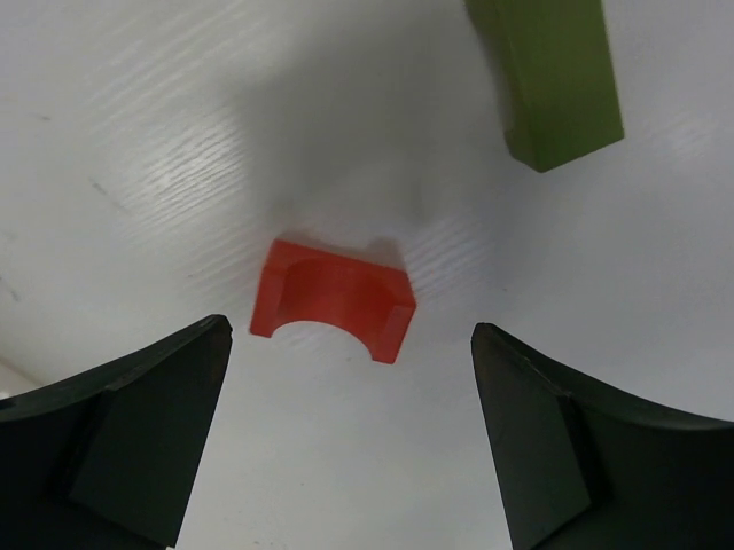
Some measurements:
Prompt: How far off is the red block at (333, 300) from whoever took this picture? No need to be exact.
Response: ~19 cm

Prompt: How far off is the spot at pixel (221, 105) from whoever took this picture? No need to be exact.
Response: ~16 cm

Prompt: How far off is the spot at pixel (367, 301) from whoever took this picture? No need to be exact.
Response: ~19 cm

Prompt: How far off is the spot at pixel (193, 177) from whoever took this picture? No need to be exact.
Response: ~17 cm

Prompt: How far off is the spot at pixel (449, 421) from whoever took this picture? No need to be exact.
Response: ~24 cm

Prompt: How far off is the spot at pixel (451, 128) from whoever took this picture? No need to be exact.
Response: ~17 cm

